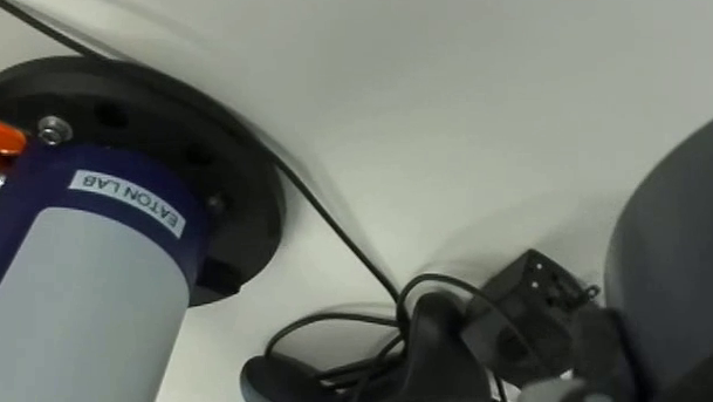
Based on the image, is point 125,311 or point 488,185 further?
point 488,185

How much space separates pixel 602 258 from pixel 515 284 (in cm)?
5.5

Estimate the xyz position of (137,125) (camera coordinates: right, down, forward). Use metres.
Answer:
(-0.097, -0.033, 0.412)

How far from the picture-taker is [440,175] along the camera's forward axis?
44.3 cm

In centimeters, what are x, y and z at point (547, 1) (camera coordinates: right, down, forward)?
(8.2, -8.5, 36.4)

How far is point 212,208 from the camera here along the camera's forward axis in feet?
1.455

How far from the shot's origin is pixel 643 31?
36.8cm

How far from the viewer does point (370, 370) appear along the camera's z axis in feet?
1.797

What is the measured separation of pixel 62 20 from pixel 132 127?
0.052 m

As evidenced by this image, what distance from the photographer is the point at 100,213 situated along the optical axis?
0.396 meters

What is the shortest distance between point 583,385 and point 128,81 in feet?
1.040

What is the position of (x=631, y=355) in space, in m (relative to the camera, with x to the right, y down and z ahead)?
(0.045, 0.025, 0.136)

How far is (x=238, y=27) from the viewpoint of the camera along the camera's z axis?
0.393 meters

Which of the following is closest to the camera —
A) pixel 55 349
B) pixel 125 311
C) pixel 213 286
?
pixel 55 349

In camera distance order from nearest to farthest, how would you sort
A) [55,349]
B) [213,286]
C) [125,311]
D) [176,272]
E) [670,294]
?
[670,294] → [55,349] → [125,311] → [176,272] → [213,286]

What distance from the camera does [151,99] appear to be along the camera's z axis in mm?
405

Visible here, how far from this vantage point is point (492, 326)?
46.5 centimetres

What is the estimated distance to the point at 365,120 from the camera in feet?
1.387

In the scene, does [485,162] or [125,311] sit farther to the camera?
[485,162]

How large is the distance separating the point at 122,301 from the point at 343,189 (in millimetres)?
129

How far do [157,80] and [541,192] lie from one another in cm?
19.5
